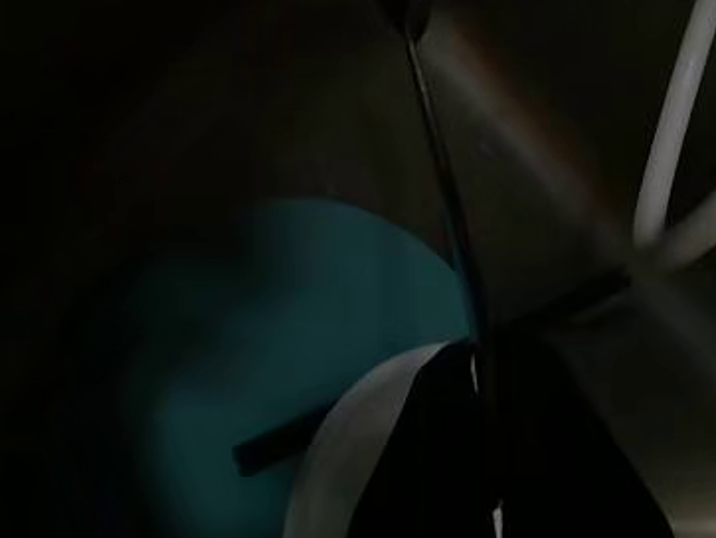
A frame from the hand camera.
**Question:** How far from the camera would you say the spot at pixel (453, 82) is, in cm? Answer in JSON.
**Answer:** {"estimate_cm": 31.2}

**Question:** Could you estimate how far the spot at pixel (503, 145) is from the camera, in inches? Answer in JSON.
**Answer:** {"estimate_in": 12.6}

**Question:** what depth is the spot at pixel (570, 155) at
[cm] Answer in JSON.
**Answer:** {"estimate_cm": 32.6}

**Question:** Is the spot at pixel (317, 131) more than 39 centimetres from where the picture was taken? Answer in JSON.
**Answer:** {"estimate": false}

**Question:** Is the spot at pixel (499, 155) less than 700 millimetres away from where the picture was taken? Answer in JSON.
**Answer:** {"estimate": true}

